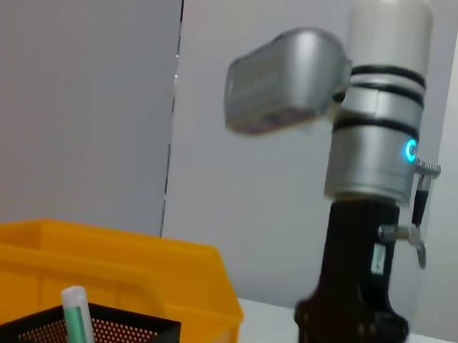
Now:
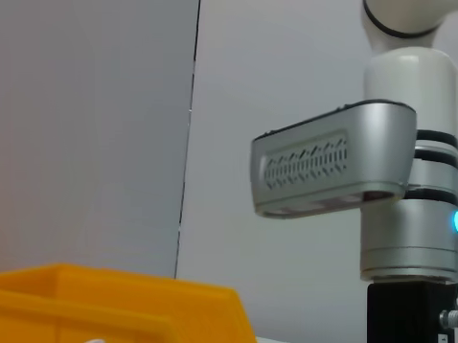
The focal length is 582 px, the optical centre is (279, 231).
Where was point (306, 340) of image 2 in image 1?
[288, 302]
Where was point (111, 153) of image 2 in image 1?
[96, 112]
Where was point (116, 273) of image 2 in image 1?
[99, 230]
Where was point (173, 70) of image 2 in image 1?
[160, 30]
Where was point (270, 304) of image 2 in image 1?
[254, 267]
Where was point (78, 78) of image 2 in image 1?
[62, 34]
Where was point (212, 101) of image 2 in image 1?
[198, 63]
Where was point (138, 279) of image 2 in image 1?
[121, 235]
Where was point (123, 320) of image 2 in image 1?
[104, 271]
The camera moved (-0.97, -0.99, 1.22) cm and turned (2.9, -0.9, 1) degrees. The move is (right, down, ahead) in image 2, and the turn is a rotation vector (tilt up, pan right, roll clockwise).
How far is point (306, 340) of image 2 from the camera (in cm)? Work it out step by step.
In image 1: (288, 302)
Lens distortion: small
Without the rotation = (288, 302) rotated by (-2.9, 0.9, -1) degrees = (299, 332)
Shift in y = 332 − 340 = -8 px, too small to triangulate
Depth by eye ≈ 88.7 cm
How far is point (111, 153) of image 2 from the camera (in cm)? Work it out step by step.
In image 1: (96, 112)
Lens distortion: small
Without the rotation = (96, 112) rotated by (-2.9, 0.9, -1) degrees = (106, 146)
Shift in y = 146 − 153 = -7 px, too small to triangulate
Depth by eye ≈ 70.9 cm
